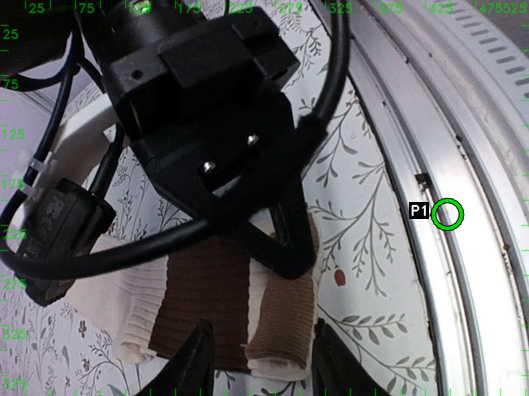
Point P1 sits 116mm from the camera.
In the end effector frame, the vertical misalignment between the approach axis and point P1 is 28mm up.
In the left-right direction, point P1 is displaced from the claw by 89mm right.
